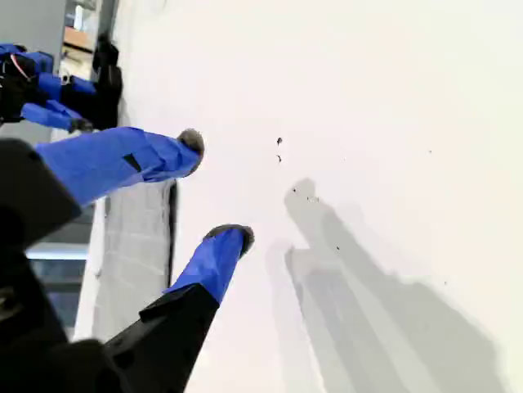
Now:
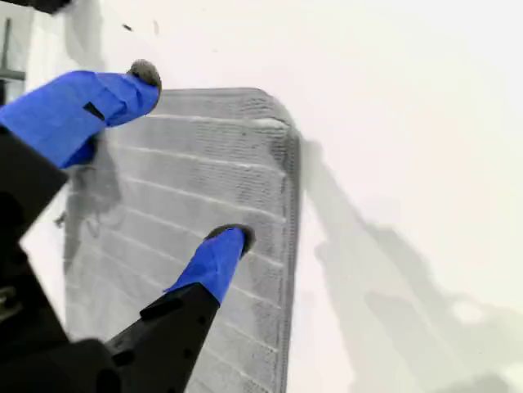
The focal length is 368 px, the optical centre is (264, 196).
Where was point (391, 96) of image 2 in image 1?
[188, 118]
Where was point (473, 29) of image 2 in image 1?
[206, 74]
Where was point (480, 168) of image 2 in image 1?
[208, 139]
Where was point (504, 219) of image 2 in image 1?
[212, 162]
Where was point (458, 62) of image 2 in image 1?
[204, 92]
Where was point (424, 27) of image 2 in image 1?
[196, 80]
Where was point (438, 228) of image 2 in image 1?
[198, 180]
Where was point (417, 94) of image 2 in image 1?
[194, 113]
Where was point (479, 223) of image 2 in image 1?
[207, 169]
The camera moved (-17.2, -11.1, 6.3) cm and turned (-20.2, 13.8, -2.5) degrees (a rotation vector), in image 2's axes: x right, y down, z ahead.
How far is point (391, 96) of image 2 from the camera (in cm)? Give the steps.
Same point in image 1: (188, 118)
Lens distortion: small
With the camera's turn undone = (188, 118) rotated by (20.2, -13.8, 2.5) degrees = (73, -59)
Parallax in x = 73 - 391 = -318 px
Pixels from centre = 73 - 264 = -191 px
Depth = (focal length · move right - pixels from centre · move ahead) / parallax = (368 · (-17.2) - (-191) · 6.3) / (-318) = (-6329.6 - (-1203.3)) / (-318) = -5126.3 / (-318) = 16.1 cm
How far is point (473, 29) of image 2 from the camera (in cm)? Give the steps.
Same point in image 1: (206, 74)
Lens distortion: small
With the camera's turn undone = (206, 74) rotated by (20.2, -13.8, 2.5) degrees = (94, -122)
Parallax in x = 94 - 473 = -379 px
Pixels from centre = 94 - 264 = -170 px
Depth = (focal length · move right - pixels from centre · move ahead) / parallax = (368 · (-17.2) - (-170) · 6.3) / (-379) = (-6329.6 - (-1071)) / (-379) = -5258.6 / (-379) = 13.9 cm
